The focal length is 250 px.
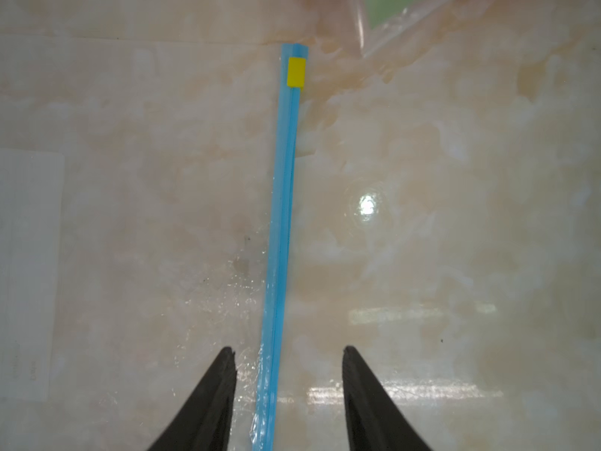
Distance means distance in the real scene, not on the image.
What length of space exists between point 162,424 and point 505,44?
0.271 metres

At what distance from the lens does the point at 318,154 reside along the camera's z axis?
138 mm

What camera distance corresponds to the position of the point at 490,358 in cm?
14.3

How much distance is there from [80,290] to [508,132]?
25.1cm

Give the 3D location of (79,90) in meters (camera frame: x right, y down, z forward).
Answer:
(-0.127, -0.073, 0.138)

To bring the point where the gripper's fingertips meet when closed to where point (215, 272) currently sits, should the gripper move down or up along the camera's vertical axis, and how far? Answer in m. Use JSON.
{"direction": "up", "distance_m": 0.024}

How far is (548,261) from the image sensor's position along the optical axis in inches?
5.54

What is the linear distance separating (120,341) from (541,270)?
235mm

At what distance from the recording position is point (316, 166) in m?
0.139

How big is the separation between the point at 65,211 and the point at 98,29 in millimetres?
100

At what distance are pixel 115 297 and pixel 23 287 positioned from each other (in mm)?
56

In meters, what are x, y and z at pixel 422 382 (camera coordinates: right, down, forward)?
(0.067, 0.080, 0.143)

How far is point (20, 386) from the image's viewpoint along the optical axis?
0.144m

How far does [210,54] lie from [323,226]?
109mm

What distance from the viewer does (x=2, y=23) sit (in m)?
0.136

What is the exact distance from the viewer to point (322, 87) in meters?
0.137

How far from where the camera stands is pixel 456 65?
136mm

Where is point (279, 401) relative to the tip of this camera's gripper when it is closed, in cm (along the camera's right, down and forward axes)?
(-0.8, 4.4, 4.8)

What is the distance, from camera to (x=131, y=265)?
0.142m

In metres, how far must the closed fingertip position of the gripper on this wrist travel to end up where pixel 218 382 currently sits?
0.029

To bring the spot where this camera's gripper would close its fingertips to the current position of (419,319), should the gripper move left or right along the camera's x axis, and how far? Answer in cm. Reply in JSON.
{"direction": "right", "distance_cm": 6.9}

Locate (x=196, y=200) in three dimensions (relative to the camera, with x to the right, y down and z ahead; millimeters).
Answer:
(-59, -14, 140)
